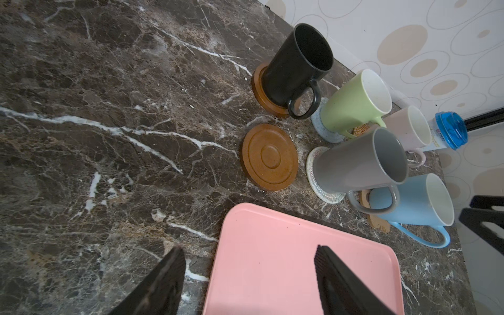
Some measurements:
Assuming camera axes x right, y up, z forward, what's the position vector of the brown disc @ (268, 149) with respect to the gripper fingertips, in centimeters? (3.2, 6.3, 20.6)
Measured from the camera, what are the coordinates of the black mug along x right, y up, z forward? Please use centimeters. (7.4, 12.6, 25.7)
